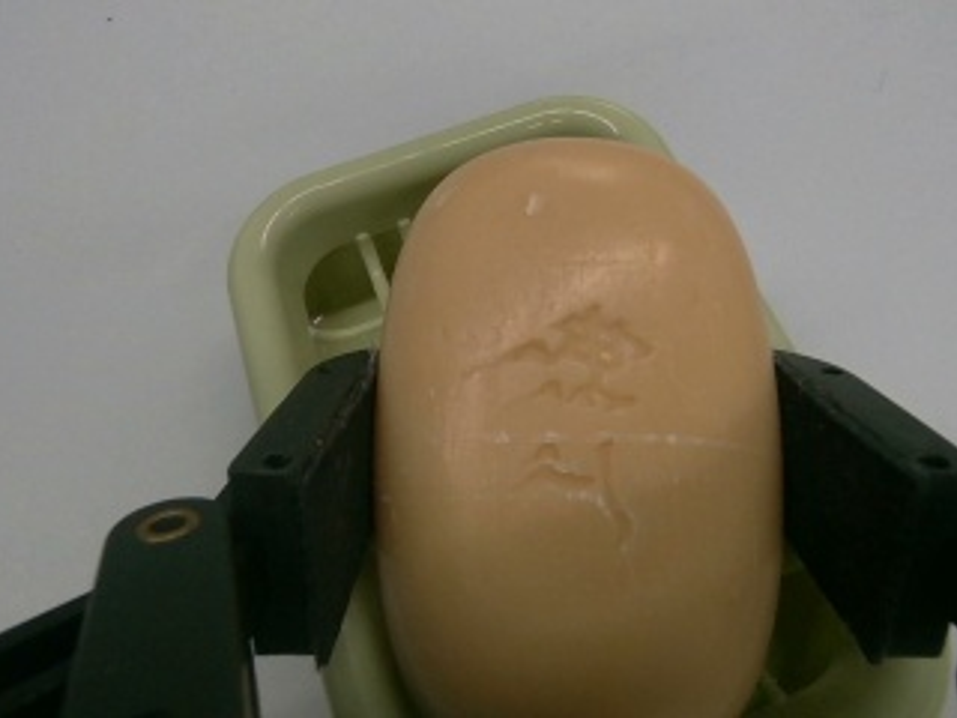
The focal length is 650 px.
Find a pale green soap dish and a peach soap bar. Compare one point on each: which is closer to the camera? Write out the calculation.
Pale green soap dish: at (324, 231), depth ≈ 12.6 cm
Peach soap bar: at (578, 539), depth ≈ 7.3 cm
Comparison: 7.3 < 12.6
Closer: peach soap bar
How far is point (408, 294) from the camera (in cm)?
8.7
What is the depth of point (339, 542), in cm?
7.6
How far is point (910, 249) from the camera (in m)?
0.15
